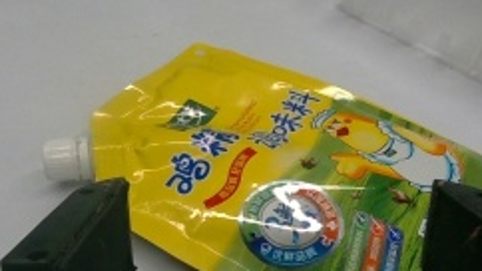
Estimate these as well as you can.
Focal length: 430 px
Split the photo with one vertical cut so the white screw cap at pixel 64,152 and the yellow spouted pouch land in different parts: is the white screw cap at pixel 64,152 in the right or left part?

Left

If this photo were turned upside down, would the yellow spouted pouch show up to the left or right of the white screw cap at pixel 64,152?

Left

